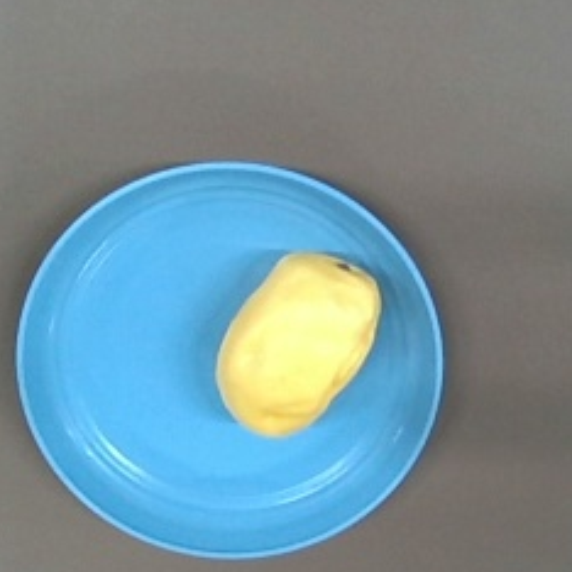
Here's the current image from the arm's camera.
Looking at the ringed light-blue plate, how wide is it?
Roughly 7.9 inches
